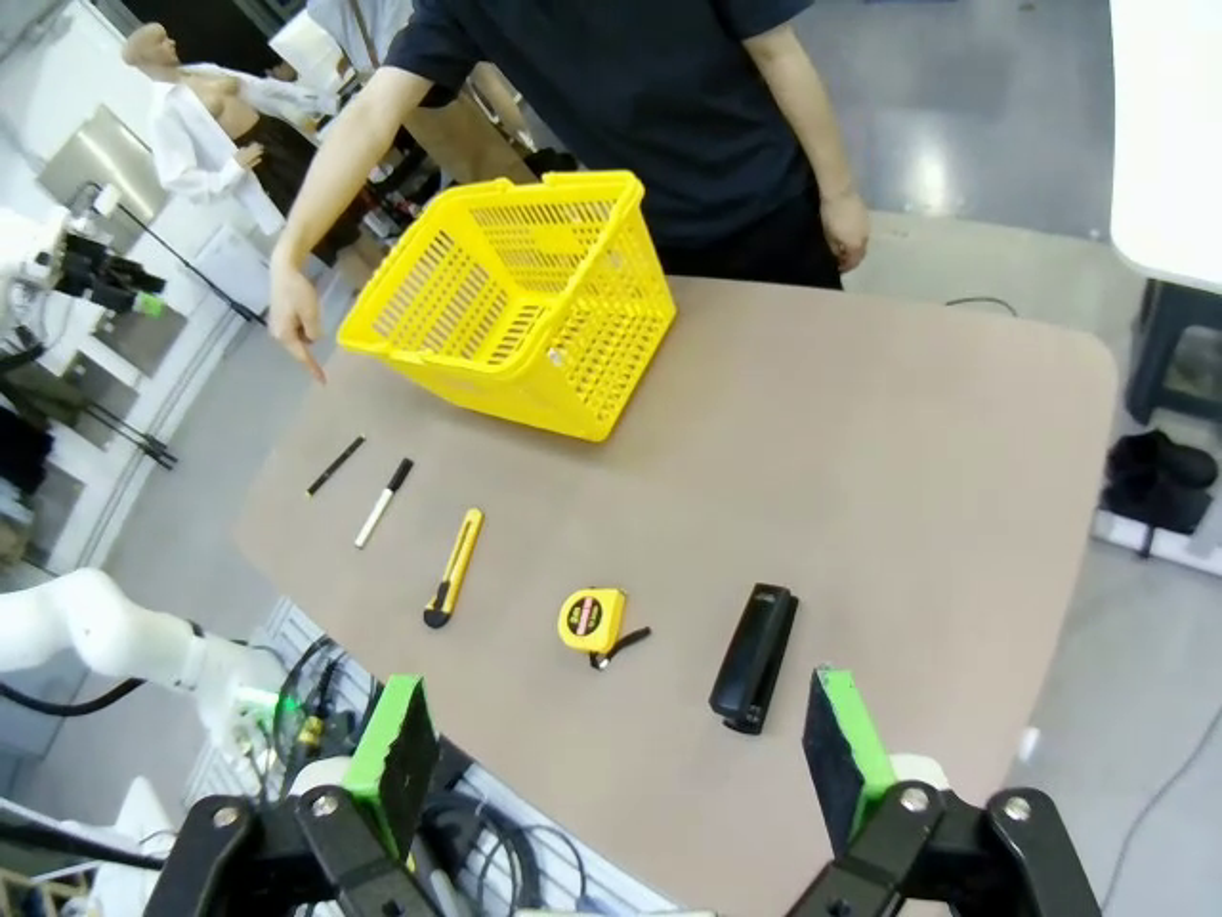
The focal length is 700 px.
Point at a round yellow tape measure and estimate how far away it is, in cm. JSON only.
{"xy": [592, 616], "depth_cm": 63.6}
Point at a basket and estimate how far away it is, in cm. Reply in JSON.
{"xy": [527, 258], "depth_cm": 87.8}
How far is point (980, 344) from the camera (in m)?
0.59
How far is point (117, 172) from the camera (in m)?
2.93
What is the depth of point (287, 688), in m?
1.00
